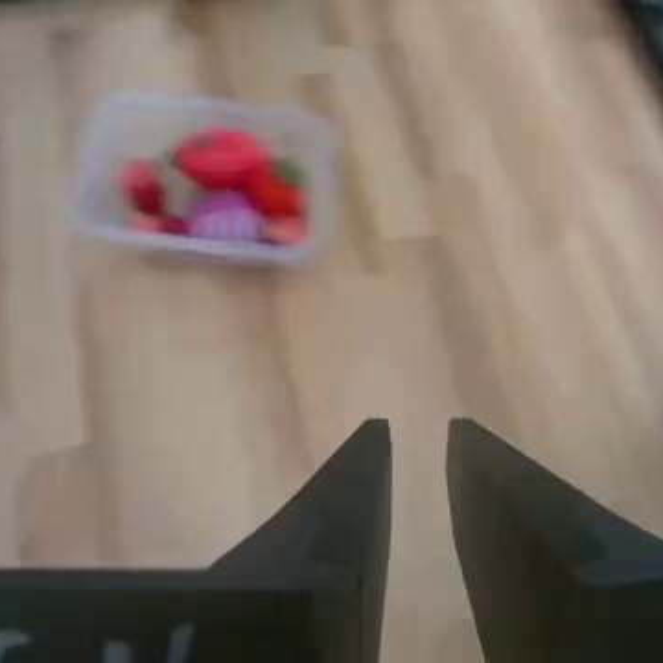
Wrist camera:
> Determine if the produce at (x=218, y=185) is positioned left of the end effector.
Yes
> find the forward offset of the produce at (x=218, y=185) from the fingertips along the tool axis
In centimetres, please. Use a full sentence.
Only counting the approach direction, the produce at (x=218, y=185) is forward of the fingertip plane by 34.0 cm.
